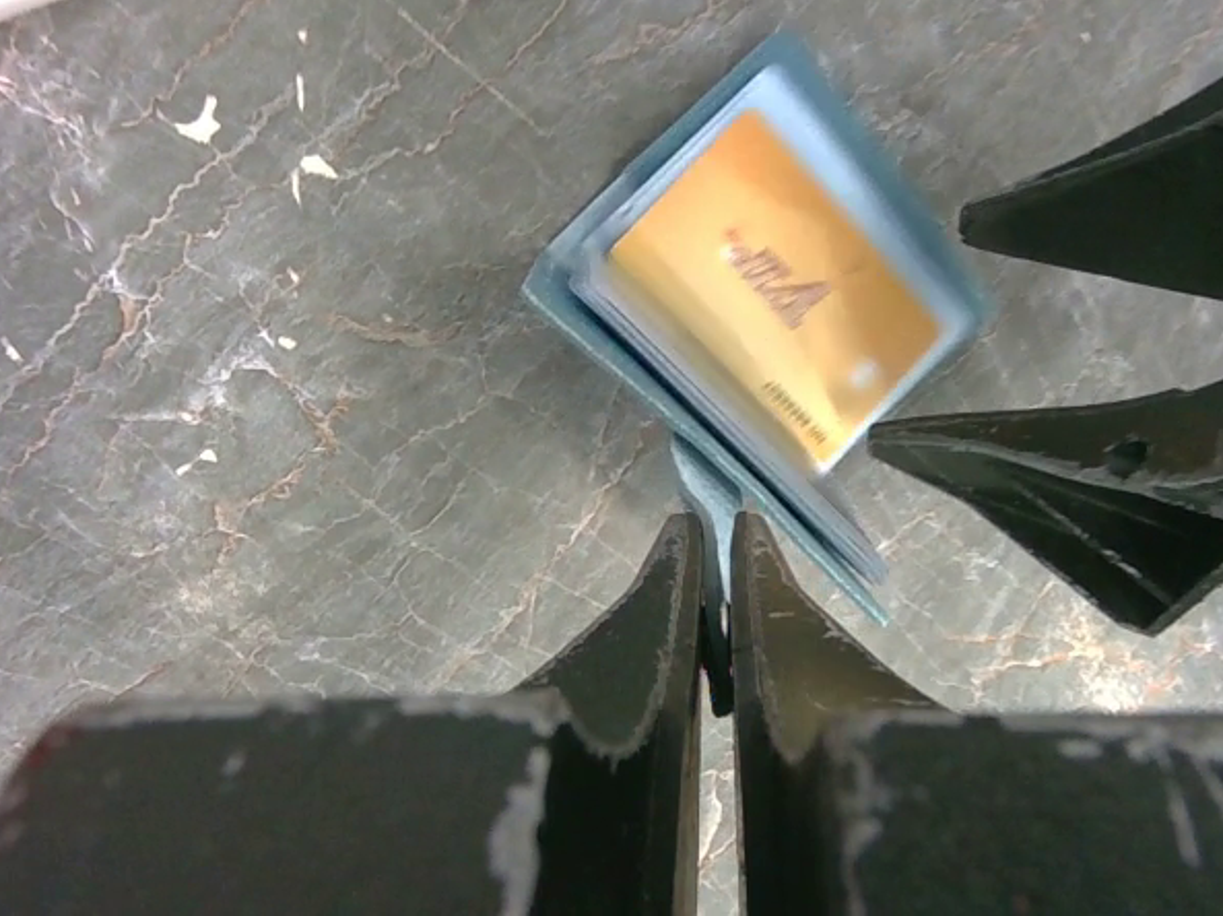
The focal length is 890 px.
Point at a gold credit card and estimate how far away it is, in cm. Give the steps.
Pixel: (749, 265)
Edges: (671, 186), (892, 393)
Size in the image = √((892 − 671)² + (393 − 186)²) = 303 px
True size ≈ 8.5 cm
Depth = focal length × true size ÷ size in the image = 890 × 8.5 ÷ 303 = 25.0 cm
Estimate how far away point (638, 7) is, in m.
0.238
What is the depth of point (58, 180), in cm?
19.1
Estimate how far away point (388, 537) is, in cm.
22.2
